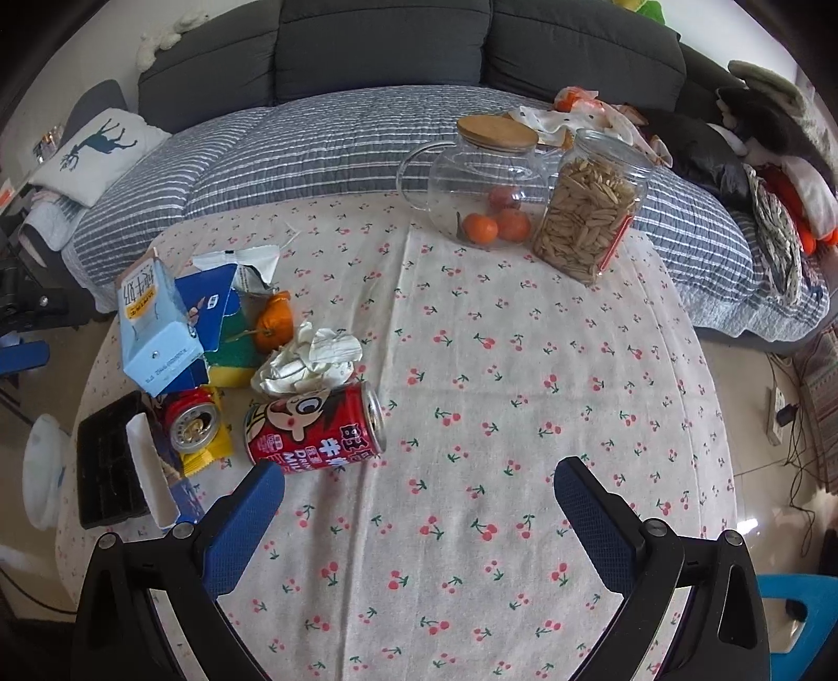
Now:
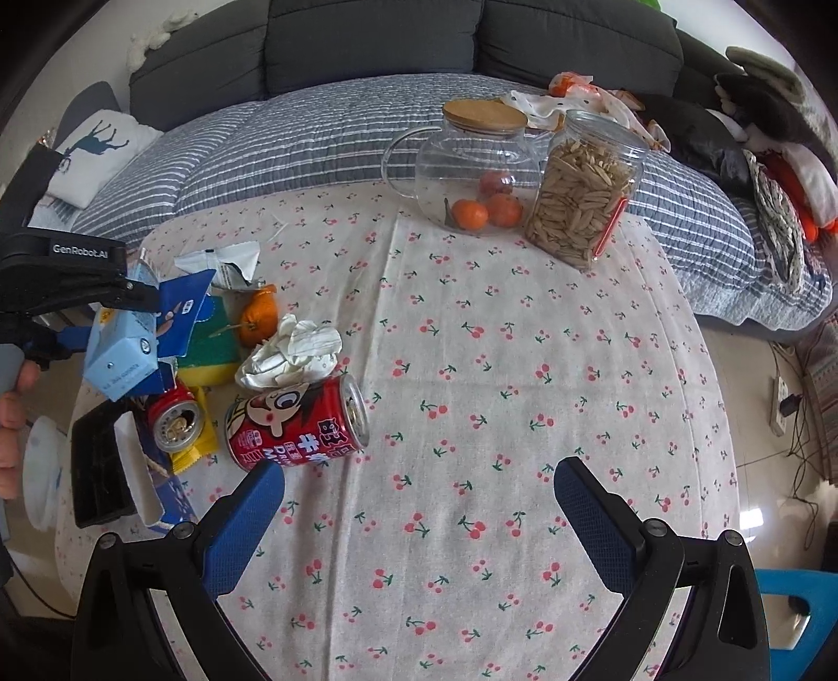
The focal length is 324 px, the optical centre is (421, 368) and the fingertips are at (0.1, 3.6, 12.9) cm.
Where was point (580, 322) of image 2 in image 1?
[585, 335]
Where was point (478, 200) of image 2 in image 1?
[488, 215]
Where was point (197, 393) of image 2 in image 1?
[214, 396]
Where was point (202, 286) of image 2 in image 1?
[225, 283]
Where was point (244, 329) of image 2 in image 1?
[260, 335]
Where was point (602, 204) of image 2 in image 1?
[608, 221]
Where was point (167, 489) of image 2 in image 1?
[180, 491]
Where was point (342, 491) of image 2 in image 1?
[358, 495]
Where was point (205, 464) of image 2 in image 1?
[218, 468]
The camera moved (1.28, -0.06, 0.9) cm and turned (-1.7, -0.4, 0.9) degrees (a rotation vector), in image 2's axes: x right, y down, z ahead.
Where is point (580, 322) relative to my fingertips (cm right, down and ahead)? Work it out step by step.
Same point in image 1: (585, 335)
Lens distortion: small
Without the rotation = (585, 335) rotated by (1.7, 0.4, -0.9) degrees = (588, 323)
Parallax in x = 588 - 580 = 8 px, too small to triangulate
Estimated depth ~ 26.6 cm
Right of the camera ~ 14.4 cm
Down from the camera ~ -4.1 cm
Offset = (right, down, depth) - fingertips = (14.4, -4.1, 26.6) - (0.1, 3.6, 12.9) = (14.3, -7.7, 13.7) cm
Is that point where the fingertips would close? no
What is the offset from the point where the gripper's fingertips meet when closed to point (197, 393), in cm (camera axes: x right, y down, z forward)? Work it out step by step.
Same point in image 1: (214, 396)
Lens distortion: too large to triangulate
Estimated depth ~ 21.1 cm
Right of the camera ~ -17.7 cm
Down from the camera ~ 2.0 cm
Offset = (right, down, depth) - fingertips = (-17.7, 2.0, 21.1) - (0.1, 3.6, 12.9) = (-17.8, -1.6, 8.2) cm
Is that point where the fingertips would close? no
